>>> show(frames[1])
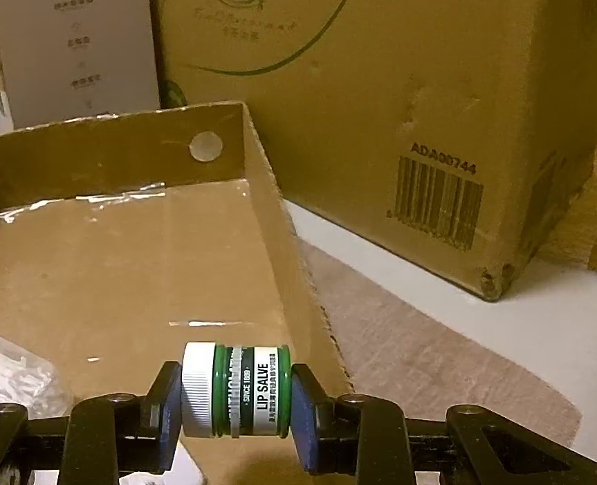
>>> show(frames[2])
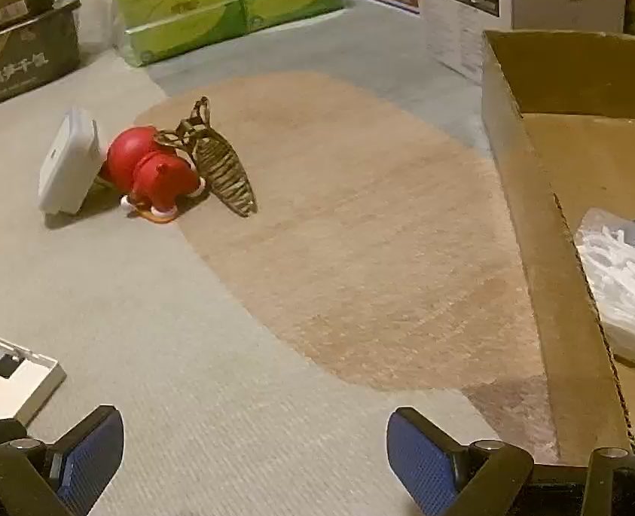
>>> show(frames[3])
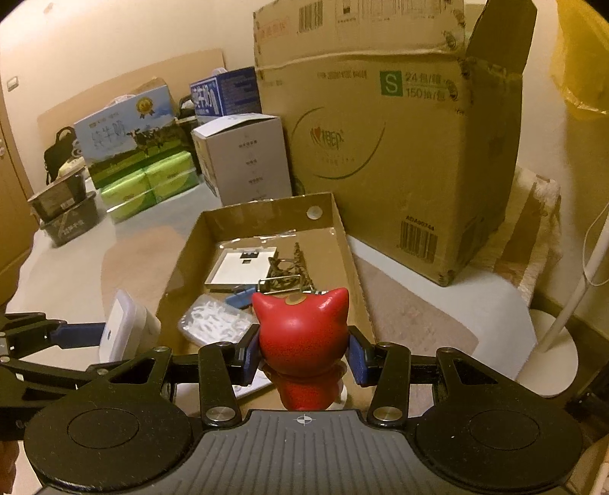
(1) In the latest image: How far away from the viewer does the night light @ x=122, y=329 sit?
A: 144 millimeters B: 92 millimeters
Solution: A
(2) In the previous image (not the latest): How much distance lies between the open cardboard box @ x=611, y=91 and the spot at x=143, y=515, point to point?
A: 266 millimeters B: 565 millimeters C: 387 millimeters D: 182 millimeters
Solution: C
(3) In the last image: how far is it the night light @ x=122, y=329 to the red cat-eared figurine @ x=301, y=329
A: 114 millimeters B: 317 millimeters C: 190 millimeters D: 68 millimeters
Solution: A
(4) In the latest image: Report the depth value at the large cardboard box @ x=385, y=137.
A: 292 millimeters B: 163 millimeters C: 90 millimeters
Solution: A
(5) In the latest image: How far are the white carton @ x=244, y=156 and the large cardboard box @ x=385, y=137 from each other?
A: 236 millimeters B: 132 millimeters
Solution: A
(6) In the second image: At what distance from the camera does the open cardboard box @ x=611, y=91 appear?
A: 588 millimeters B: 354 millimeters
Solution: B
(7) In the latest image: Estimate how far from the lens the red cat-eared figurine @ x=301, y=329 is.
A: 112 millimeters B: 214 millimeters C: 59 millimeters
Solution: A
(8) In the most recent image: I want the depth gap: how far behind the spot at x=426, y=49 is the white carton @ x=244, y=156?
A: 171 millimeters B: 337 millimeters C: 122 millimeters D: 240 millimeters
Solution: D
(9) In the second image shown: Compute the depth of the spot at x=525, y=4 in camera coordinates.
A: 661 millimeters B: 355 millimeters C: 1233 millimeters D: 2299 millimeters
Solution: B
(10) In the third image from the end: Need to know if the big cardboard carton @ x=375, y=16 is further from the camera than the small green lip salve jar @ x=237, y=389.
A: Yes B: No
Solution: A
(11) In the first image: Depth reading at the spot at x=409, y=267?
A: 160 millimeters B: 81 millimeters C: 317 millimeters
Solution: C
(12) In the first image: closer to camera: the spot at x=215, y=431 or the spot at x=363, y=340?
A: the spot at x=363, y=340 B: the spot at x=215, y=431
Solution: B
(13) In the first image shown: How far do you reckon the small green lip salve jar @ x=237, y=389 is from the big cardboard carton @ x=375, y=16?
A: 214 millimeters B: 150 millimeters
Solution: A
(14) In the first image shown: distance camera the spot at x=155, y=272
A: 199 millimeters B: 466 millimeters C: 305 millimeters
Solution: C
